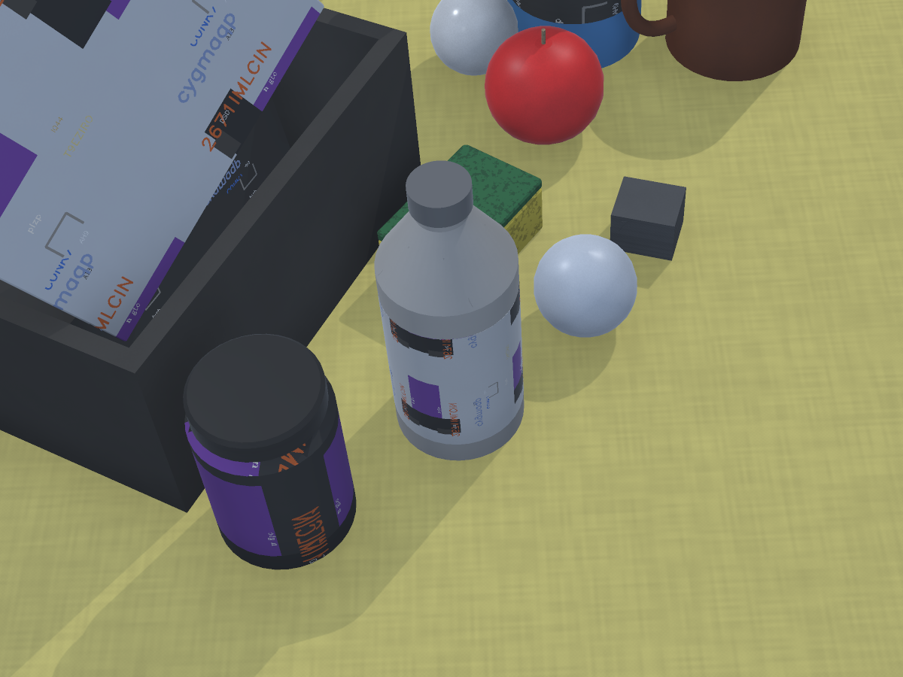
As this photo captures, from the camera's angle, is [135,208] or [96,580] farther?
[96,580]

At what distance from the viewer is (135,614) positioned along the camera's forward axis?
0.738m

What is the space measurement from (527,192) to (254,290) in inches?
7.01

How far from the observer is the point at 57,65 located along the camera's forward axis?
64.8 centimetres

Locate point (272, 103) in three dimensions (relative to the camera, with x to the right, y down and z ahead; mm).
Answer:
(-104, -136, 860)

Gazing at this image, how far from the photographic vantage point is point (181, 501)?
766mm

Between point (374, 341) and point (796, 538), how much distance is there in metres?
0.256

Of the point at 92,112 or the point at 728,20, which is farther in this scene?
the point at 728,20

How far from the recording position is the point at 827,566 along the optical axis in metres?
0.732

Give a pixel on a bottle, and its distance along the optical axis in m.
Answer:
(451,318), 0.692 m

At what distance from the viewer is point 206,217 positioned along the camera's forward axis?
0.831m

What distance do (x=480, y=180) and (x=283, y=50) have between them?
6.64 inches

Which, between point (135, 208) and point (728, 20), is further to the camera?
point (728, 20)

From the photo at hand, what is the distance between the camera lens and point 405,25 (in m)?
1.007

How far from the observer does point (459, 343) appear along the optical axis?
707 mm

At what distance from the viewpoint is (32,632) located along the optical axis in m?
0.735

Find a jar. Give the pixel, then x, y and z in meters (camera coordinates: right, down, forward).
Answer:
(270, 450), at (-0.081, 0.051, 0.668)

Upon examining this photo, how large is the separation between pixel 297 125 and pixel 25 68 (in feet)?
0.934

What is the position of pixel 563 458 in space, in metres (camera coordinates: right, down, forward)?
(0.059, 0.063, 0.781)
